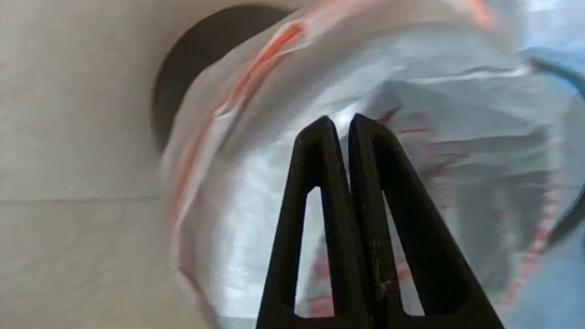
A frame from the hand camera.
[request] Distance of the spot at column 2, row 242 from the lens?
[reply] approximately 543 mm
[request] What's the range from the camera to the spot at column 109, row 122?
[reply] approximately 543 mm
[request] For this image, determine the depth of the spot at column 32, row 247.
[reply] approximately 556 mm
